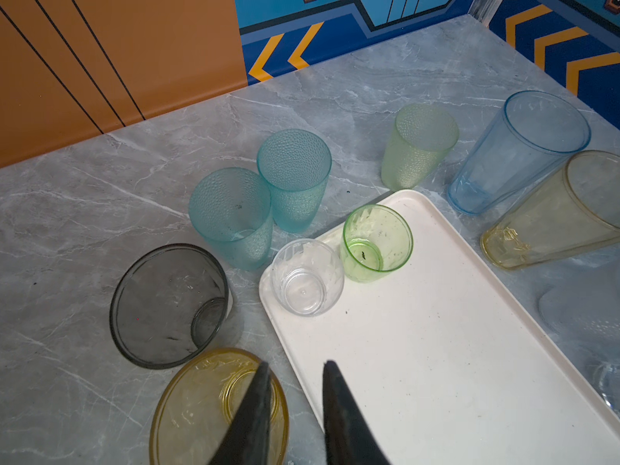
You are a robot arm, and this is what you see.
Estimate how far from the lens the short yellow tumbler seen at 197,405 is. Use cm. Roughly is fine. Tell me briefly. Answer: 17cm from the camera.
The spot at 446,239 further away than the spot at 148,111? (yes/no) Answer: No.
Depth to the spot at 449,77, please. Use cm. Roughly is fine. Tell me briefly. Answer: 52cm from the camera.
